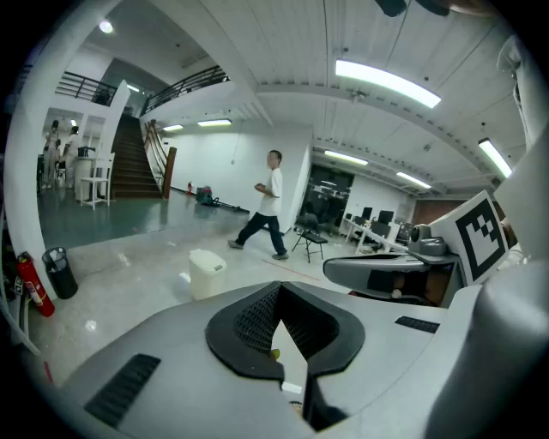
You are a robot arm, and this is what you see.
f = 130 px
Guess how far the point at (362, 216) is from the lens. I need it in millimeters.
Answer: 3435
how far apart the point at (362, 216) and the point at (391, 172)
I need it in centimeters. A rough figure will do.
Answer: 193
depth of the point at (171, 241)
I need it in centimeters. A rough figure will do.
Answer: 138
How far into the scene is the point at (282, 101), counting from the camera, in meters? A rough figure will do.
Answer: 2.08
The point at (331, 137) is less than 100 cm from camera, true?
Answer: nope
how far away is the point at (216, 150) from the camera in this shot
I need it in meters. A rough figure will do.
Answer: 3.50
